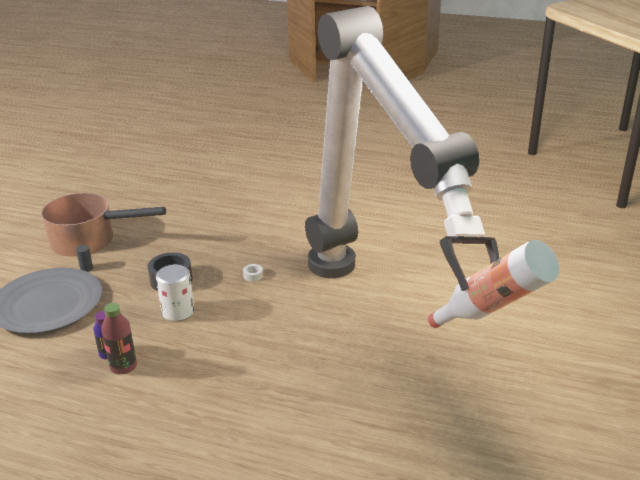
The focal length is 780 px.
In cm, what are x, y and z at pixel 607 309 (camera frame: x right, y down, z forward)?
(65.4, 15.8, 177.8)

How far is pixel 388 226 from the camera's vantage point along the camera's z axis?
210.3 cm

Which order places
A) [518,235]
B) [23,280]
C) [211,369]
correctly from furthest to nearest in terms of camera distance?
[518,235], [23,280], [211,369]

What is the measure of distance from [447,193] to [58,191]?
1.315 metres

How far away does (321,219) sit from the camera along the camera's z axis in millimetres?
1846

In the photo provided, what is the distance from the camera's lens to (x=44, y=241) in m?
2.070

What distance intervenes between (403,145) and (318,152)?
278 millimetres

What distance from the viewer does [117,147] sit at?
2.555 m

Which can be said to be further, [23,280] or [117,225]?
[117,225]

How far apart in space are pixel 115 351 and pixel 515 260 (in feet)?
2.685

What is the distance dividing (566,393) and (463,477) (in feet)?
1.031

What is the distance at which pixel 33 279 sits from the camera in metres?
1.898

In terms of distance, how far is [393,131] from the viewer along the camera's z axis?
2623 mm

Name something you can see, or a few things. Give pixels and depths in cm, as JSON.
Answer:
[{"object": "can", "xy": [175, 292], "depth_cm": 172.3}]

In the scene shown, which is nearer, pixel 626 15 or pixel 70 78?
pixel 626 15

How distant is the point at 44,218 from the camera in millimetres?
2028

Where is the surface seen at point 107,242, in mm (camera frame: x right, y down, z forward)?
(-556, 7, 2045)

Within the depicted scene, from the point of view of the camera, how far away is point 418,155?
1.494m
